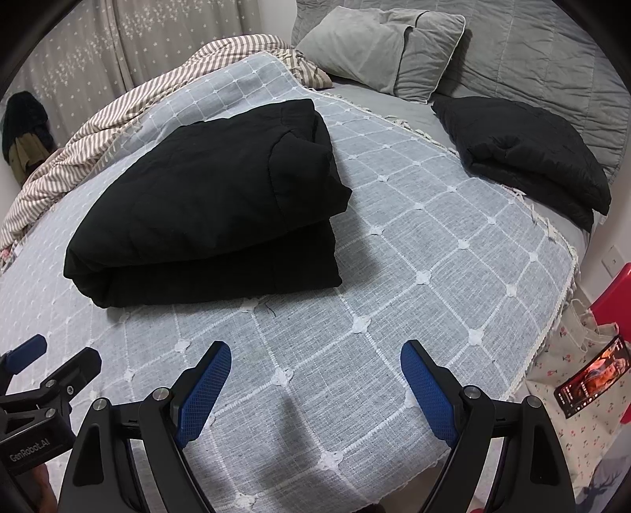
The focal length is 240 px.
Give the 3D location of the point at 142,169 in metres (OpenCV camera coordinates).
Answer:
(-0.221, -0.135, 0.225)

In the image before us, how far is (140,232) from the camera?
158mm

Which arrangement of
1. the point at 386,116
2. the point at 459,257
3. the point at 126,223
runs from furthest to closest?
1. the point at 386,116
2. the point at 459,257
3. the point at 126,223

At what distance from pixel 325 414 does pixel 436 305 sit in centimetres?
12.5

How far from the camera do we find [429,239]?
22.7cm

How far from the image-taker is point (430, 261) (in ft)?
0.697

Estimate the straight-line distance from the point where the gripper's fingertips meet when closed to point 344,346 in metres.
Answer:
0.061

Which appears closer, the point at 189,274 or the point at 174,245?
the point at 174,245

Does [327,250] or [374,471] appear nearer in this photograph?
[374,471]

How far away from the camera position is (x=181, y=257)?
0.547ft

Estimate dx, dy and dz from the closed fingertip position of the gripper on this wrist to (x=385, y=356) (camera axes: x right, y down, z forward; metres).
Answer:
(0.050, 0.025, 0.043)

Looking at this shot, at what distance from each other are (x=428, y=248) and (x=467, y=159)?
0.188 m

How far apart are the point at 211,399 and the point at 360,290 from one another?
0.152 m

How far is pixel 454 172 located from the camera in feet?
0.952

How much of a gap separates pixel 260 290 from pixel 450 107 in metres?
0.479

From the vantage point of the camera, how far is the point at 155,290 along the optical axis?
0.653ft

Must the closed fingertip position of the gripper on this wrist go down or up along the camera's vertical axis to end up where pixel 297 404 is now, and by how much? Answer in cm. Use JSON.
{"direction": "down", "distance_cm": 5.8}

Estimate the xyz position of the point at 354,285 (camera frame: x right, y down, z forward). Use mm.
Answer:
(33, 8, 211)

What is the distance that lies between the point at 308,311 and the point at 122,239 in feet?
0.579

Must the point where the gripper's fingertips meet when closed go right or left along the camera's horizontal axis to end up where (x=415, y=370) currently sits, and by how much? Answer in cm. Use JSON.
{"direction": "right", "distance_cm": 4.3}

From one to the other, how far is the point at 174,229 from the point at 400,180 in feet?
0.865

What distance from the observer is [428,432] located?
0.136 m

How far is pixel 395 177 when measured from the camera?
28.6 centimetres

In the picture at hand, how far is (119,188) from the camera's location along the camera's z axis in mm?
204

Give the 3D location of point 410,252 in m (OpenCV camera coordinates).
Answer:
(0.089, -0.022, 0.220)

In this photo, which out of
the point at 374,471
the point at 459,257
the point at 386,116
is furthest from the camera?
the point at 386,116

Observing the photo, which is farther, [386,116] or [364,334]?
[386,116]
